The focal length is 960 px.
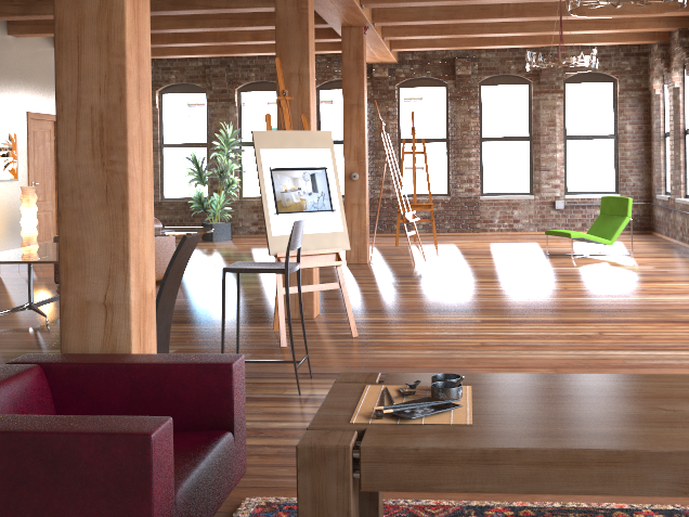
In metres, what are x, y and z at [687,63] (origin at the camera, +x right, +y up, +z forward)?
(4.83, 2.74, 13.23)

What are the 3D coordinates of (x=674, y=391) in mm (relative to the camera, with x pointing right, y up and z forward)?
(1059, -425, 3109)

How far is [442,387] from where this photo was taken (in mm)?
3123

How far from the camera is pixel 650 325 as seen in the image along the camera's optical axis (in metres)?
7.51

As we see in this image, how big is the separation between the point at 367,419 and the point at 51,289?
830 centimetres

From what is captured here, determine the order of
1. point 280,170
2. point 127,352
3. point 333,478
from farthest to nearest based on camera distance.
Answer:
point 280,170 → point 127,352 → point 333,478

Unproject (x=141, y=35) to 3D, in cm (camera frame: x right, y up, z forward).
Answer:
(-82, 90, 381)

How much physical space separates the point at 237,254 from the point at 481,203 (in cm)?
496

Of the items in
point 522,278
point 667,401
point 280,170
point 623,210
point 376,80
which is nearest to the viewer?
point 667,401

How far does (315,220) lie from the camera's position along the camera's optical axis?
7.26m

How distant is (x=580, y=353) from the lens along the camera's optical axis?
649 cm

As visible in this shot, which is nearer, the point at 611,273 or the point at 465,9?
the point at 611,273

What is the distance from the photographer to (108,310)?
3758 millimetres

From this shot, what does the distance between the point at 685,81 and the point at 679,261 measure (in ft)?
12.3

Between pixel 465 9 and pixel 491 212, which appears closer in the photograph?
pixel 465 9

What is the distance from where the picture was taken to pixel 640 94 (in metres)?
16.5

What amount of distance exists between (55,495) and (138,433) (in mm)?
284

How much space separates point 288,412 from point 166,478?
2.45m

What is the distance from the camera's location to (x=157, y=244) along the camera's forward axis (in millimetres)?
10699

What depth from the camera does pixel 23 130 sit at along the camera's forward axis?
13353 mm

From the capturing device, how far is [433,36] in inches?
535

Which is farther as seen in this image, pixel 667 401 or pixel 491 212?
pixel 491 212

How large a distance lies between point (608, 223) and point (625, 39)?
11.3ft
